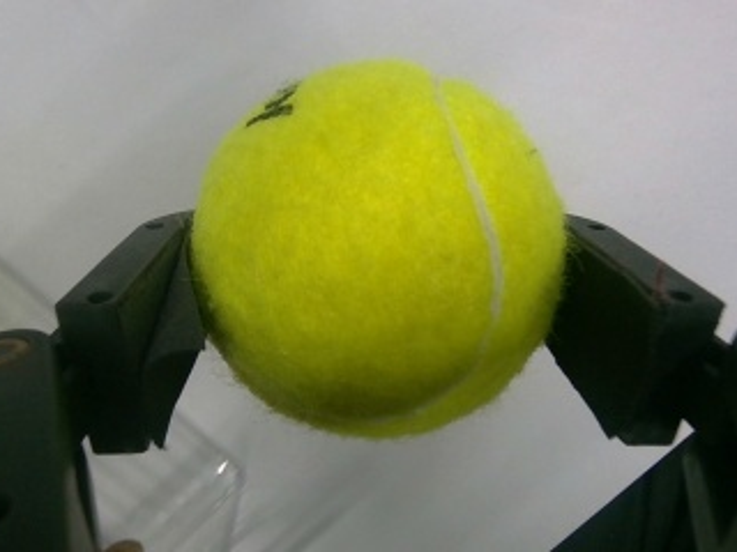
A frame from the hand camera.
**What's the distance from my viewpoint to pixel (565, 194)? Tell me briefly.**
The photo places pixel (565, 194) at a depth of 19.5 cm.

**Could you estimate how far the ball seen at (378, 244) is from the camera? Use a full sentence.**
The range from the camera to the ball seen at (378, 244) is 7.0 cm.

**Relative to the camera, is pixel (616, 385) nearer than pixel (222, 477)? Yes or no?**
yes

